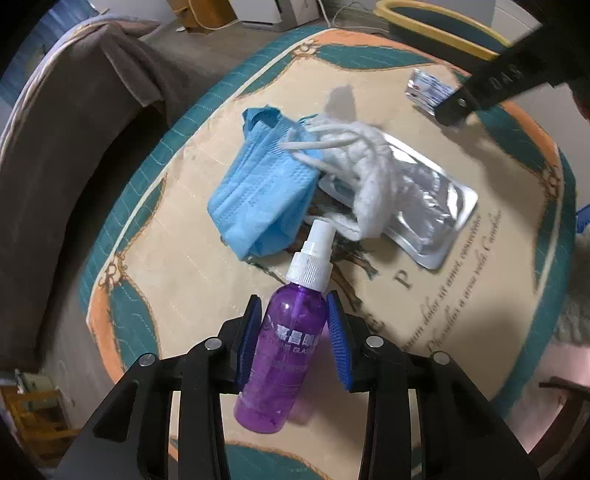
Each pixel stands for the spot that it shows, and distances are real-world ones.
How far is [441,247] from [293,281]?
9.4cm

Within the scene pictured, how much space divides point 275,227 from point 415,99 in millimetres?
156

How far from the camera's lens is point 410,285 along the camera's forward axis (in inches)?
4.96

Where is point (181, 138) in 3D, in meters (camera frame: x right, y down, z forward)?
(-0.117, -0.108, 0.194)

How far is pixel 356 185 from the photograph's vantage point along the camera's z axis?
0.118m

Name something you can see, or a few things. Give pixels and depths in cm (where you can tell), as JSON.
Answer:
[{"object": "dark sofa", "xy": [66, 155]}, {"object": "blue face mask", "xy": [262, 199], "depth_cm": 12.3}, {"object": "purple spray bottle", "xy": [291, 340], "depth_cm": 9.8}, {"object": "silver foil pouch", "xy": [428, 207], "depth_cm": 12.5}]

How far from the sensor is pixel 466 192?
123mm

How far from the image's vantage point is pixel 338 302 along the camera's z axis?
0.337 ft

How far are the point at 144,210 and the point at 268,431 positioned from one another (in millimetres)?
208

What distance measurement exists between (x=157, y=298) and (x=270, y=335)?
0.399ft

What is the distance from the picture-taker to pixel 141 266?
0.173m

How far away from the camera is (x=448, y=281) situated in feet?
0.391

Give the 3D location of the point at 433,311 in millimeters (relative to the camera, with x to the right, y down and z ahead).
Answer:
(85, 41, 117)

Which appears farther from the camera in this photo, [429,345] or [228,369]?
[429,345]

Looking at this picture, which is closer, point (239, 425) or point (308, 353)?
point (308, 353)

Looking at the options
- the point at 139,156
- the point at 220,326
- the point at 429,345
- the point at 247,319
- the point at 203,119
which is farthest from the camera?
the point at 139,156

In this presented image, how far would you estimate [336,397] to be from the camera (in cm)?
11.7

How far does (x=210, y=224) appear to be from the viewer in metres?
0.170
